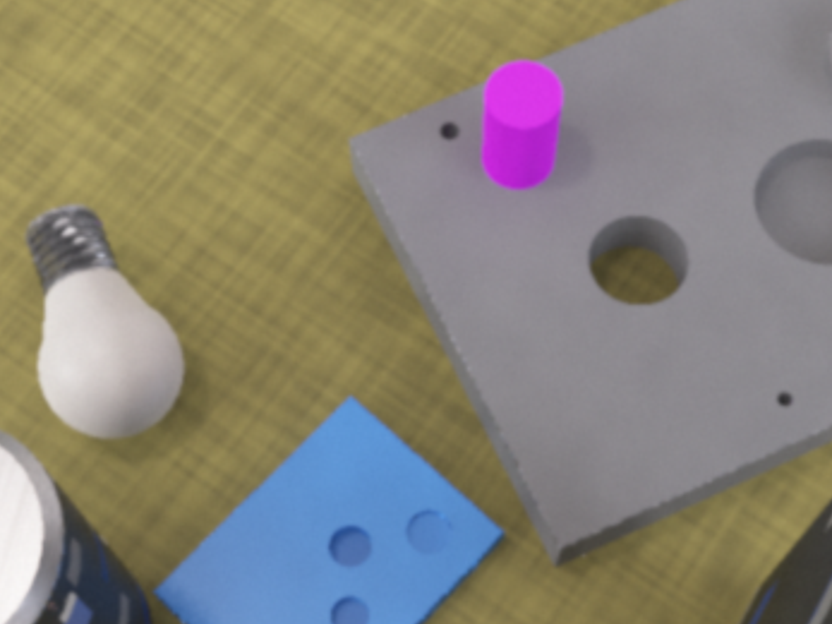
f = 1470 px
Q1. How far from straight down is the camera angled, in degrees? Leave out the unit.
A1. 24

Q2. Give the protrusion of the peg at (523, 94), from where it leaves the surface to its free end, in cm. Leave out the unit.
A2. 3.8

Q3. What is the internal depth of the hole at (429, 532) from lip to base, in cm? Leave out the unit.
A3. 0.3

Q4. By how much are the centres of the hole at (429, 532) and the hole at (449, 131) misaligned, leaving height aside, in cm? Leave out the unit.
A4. 13.5

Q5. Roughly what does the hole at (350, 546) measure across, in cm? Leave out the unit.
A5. 1.3

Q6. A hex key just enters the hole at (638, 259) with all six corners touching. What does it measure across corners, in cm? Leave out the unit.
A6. 3.2

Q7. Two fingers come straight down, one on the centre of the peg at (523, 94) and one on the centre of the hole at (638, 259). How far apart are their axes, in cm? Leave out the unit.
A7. 5.3

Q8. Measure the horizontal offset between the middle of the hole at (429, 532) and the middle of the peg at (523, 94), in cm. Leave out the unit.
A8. 12.7

